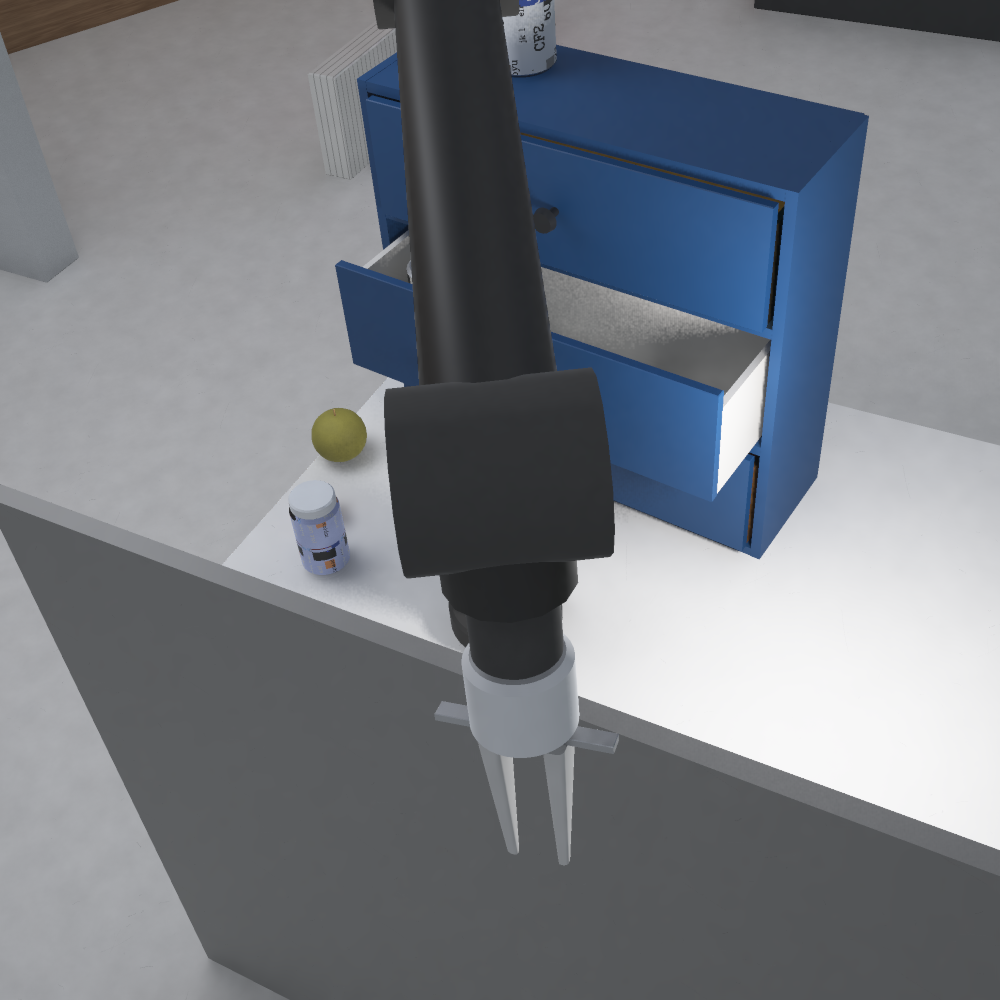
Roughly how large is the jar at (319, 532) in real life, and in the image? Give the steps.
Actual size ≈ 11.9 cm
Opposite edges: (307, 481), (330, 573)
Size in the image = √((330 - 307)² + (573 - 481)²) = 95 px
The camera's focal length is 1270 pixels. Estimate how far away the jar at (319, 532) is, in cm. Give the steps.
Distance = focal length × actual size / size in the image = 1270 × 11.9 / 95 = 159.1 cm
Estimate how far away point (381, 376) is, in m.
2.825
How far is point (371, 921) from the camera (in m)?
1.460
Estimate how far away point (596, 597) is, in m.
1.503
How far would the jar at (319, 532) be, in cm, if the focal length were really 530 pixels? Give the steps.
Distance = focal length × actual size / size in the image = 530 × 11.9 / 95 = 66.4 cm
